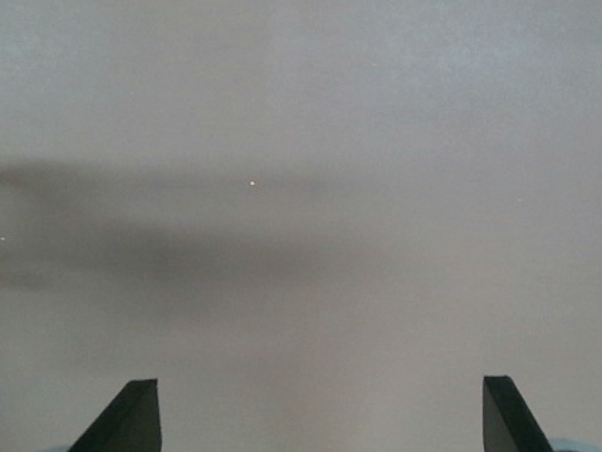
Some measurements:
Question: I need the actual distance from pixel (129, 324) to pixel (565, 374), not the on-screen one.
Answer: 54.3 centimeters

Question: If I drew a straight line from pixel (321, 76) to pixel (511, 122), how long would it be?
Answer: 22.4 centimeters

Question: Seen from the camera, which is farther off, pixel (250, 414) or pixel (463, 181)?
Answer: Pixel (250, 414)

